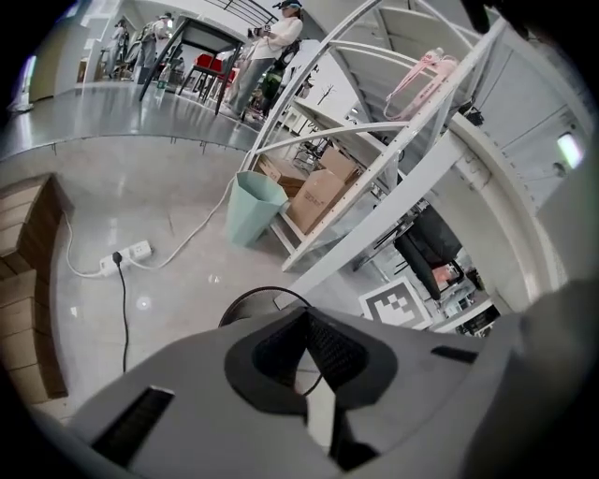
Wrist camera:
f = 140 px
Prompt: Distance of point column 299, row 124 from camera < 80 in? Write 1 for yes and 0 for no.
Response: 0

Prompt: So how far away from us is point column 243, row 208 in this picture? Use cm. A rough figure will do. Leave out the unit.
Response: 48

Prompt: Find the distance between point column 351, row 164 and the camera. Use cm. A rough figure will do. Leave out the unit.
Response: 45

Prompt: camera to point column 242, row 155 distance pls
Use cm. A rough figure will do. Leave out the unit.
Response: 66

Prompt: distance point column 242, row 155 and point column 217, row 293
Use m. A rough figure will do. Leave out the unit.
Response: 0.68

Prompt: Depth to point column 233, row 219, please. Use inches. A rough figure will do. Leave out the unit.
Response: 21

